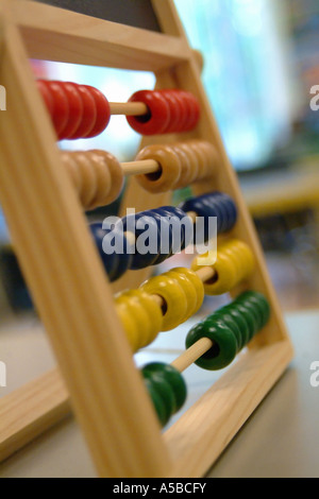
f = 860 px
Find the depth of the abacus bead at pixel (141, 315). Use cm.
Roughly 35.7 cm
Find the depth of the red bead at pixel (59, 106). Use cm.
Roughly 36.7 cm
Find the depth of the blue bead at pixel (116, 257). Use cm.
Roughly 35.4 cm
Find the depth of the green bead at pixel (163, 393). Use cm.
Roughly 35.3 cm
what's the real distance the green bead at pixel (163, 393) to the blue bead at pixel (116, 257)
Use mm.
Roughly 59 mm
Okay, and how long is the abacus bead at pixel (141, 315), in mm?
Roughly 23 mm
